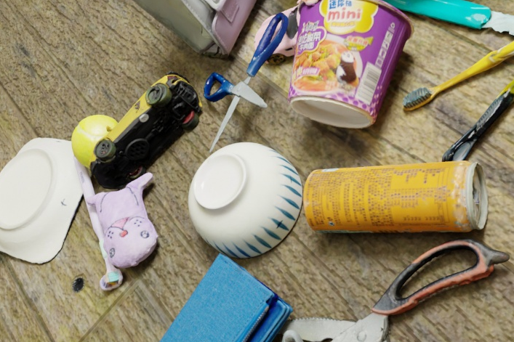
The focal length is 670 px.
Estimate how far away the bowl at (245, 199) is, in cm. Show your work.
Edge pixels: (245, 142), (245, 258)
Physical span across the view ~ 11.4 cm
Span in the image = 258 - 142 = 116 px
Distance = focal length * physical span / span in the image = 670 * 11.4 / 116 = 65.8 cm
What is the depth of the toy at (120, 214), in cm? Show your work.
Edge pixels: (134, 179), (134, 266)
Physical span across the view ~ 9.5 cm
Span in the image = 266 - 179 = 87 px
Distance = focal length * physical span / span in the image = 670 * 9.5 / 87 = 73.2 cm
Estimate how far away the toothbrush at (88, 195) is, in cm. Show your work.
Edge pixels: (80, 163), (108, 291)
Physical span across the view ~ 15.1 cm
Span in the image = sqrt((108 - 80)**2 + (291 - 163)**2) = 131 px
Distance = focal length * physical span / span in the image = 670 * 15.1 / 131 = 77.2 cm
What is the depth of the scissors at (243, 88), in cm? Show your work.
Edge pixels: (286, 14), (210, 151)
Physical span across the view ~ 16.5 cm
Span in the image = sqrt((286 - 210)**2 + (151 - 14)**2) = 157 px
Distance = focal length * physical span / span in the image = 670 * 16.5 / 157 = 70.4 cm
